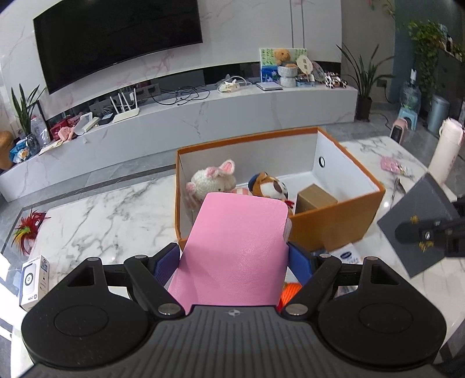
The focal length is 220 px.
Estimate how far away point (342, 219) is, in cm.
27.8
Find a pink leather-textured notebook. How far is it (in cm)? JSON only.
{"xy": [233, 261], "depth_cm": 12.5}
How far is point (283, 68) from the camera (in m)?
1.364
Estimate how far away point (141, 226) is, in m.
0.419
